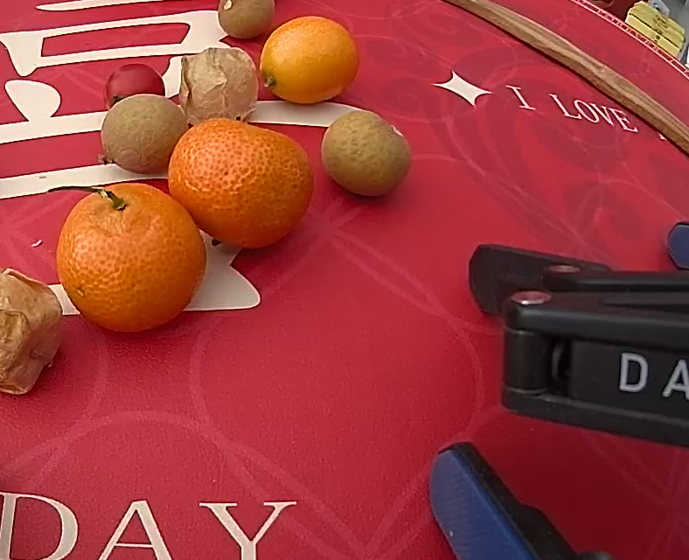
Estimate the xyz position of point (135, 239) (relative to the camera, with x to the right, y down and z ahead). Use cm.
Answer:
(-4.4, -0.9, 10.7)

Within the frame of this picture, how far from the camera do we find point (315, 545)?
0.343 feet

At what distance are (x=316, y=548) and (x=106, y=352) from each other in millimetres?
68

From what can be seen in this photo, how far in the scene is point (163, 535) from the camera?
0.322 ft

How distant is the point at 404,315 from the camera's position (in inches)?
5.76

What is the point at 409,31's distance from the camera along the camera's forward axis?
0.261 metres

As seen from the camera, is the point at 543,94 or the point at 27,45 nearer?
the point at 27,45

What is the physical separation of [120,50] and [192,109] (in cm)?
7.4

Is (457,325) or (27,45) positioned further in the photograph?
(27,45)

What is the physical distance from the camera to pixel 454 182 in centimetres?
18.6

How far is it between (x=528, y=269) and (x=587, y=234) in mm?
73

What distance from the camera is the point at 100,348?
0.394 feet

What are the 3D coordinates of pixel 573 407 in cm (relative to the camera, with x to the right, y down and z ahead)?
(4.3, 2.2, 9.0)

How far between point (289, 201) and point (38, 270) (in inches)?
2.81

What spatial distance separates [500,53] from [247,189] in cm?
20.9

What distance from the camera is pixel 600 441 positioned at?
5.34 inches

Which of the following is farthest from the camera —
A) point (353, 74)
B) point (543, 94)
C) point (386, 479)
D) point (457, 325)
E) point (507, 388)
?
point (543, 94)

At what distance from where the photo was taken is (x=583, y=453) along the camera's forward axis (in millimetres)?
132

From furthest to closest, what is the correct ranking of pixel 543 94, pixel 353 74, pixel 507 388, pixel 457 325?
pixel 543 94 → pixel 353 74 → pixel 457 325 → pixel 507 388

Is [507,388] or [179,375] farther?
[179,375]

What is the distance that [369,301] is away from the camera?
147 millimetres

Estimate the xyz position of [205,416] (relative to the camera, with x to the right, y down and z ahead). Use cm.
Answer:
(-3.1, 3.1, 11.6)
